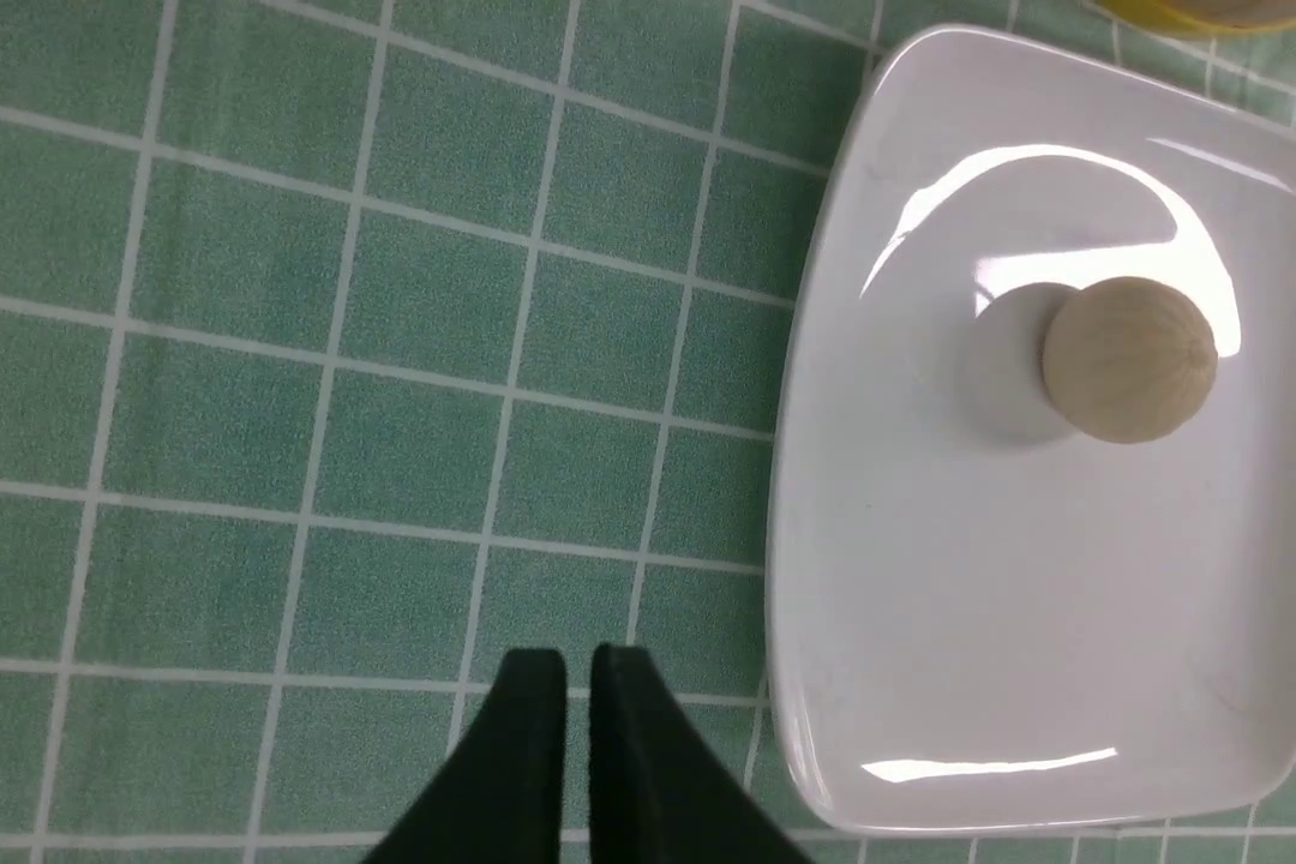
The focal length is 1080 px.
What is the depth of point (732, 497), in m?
0.311
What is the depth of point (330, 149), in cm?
25.7
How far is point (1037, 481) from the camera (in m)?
0.352
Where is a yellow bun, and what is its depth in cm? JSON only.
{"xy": [1128, 355], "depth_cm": 32.1}
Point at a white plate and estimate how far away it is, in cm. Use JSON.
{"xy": [1032, 577], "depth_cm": 35.3}
